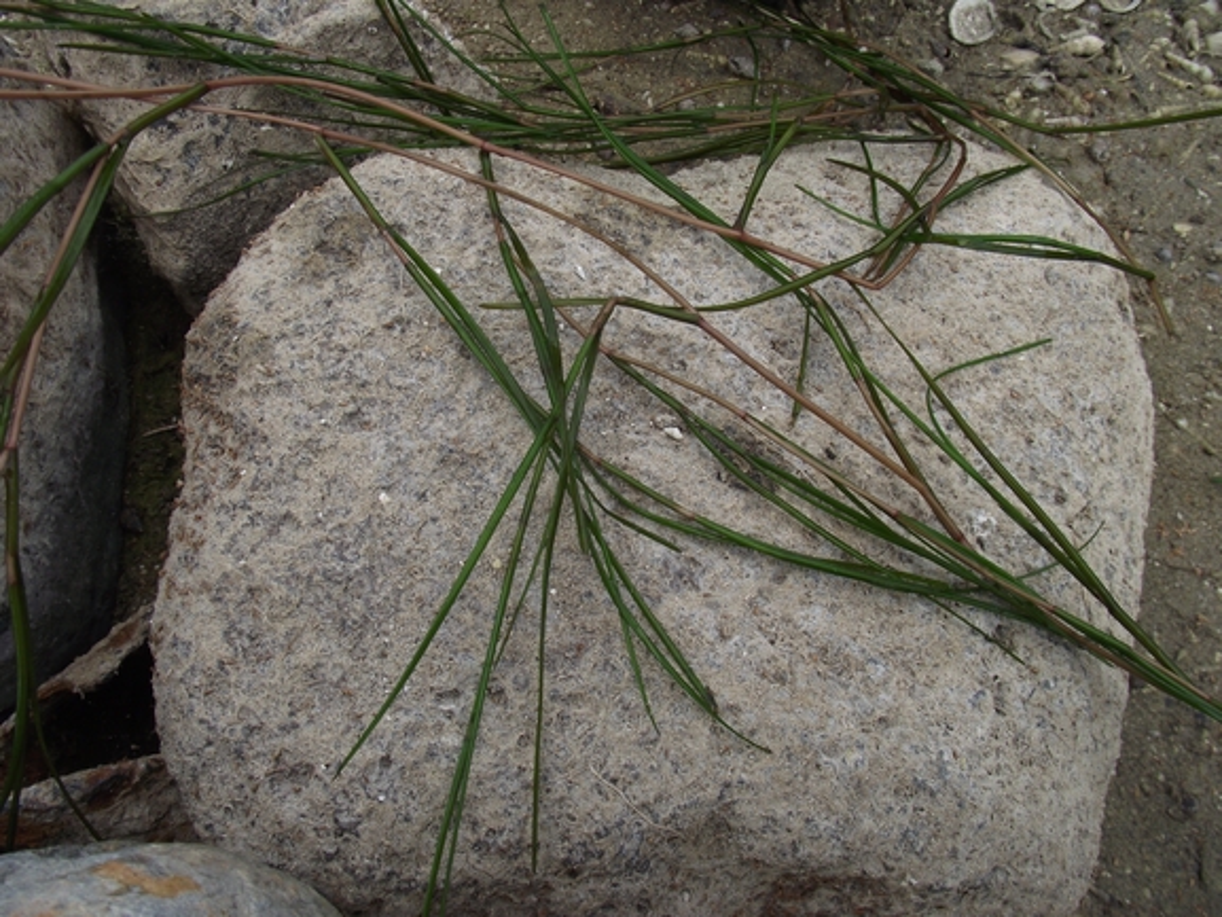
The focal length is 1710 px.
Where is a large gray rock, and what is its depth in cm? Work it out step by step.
Position in the image: (771, 640)
Edge pixels: (178, 547), (1136, 598)
Size in pixels = sqrt((1136 - 178)**2 + (598 - 547)**2) = 959 px
Real size ~ 35.0 cm
Depth = focal length * real size / size in pixels = 1710 * 35.0 / 959 = 62.4 cm
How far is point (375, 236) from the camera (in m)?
0.661
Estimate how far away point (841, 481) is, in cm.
62.8
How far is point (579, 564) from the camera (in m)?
0.622
